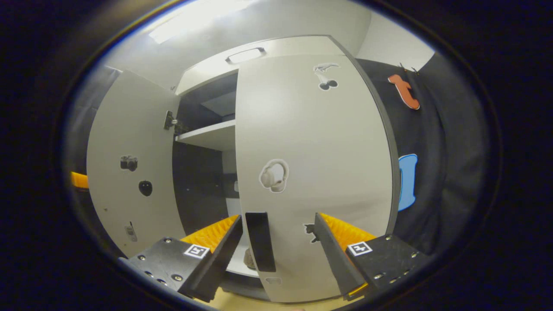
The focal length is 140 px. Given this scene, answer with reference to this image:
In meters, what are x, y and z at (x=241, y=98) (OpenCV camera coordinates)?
(-0.066, -0.126, 0.230)

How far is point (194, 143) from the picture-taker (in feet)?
1.23

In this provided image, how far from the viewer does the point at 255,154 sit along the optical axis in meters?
0.21

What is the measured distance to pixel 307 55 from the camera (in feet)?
0.73

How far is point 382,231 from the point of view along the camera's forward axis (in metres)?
0.16

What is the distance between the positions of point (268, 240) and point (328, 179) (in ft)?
0.46

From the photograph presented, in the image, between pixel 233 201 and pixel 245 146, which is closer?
pixel 245 146

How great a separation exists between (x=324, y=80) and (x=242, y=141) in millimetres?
194

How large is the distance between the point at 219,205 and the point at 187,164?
235mm

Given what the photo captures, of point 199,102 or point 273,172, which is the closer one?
point 273,172

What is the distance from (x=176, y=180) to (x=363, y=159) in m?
0.42

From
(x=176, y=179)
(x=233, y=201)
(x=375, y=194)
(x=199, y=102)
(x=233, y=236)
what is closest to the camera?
(x=233, y=236)

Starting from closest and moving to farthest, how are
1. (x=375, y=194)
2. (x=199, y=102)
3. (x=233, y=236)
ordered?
(x=233, y=236) < (x=375, y=194) < (x=199, y=102)

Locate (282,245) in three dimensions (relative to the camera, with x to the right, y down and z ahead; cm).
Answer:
(0.9, 16.1, 18.7)

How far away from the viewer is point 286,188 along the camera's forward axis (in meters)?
0.20

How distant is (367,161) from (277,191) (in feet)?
0.48

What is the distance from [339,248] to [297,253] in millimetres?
153

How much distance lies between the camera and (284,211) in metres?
0.19

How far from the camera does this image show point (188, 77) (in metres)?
0.31

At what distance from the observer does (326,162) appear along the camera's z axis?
0.19m

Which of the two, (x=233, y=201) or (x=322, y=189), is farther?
(x=233, y=201)

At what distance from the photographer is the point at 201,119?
1.419 feet

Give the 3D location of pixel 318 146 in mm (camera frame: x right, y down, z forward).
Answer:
(60, -20, 195)
